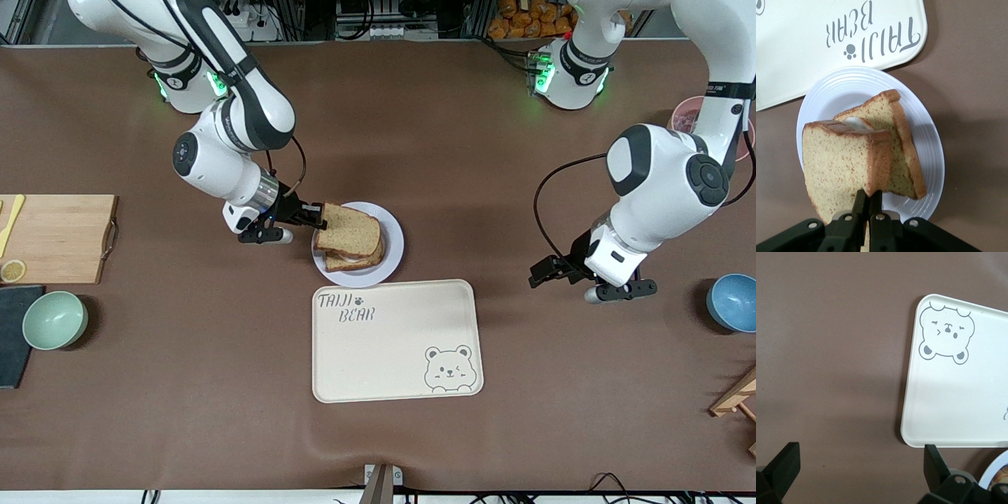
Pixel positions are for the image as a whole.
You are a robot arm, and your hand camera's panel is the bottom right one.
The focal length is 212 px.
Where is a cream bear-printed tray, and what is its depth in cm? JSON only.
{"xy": [983, 384], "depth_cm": 41.0}
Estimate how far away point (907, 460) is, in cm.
37.8
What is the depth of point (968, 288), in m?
0.386
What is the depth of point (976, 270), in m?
0.388
